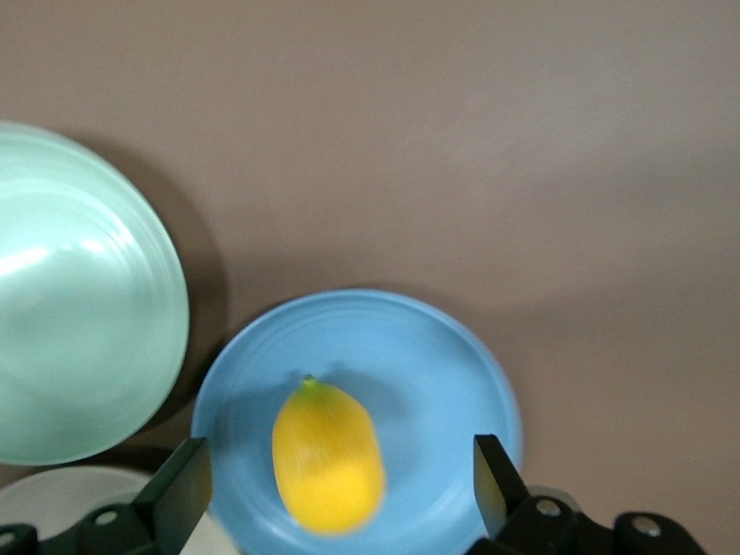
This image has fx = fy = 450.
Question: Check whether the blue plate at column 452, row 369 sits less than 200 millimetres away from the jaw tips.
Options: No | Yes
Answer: Yes

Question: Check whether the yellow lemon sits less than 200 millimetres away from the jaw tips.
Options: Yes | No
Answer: Yes

